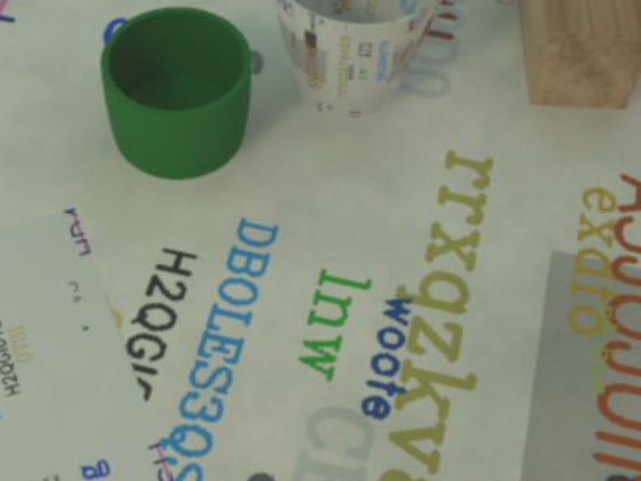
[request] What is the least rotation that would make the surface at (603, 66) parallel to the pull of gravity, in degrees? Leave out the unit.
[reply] 0
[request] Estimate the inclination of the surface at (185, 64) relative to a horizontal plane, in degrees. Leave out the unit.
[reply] 85
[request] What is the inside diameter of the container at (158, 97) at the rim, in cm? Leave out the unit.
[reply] 4.9
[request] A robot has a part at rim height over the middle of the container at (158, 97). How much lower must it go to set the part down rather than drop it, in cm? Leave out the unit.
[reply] 3.2
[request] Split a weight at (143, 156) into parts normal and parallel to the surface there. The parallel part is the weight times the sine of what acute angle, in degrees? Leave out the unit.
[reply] 85
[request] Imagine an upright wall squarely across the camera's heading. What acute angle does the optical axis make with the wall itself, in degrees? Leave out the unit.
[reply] 36
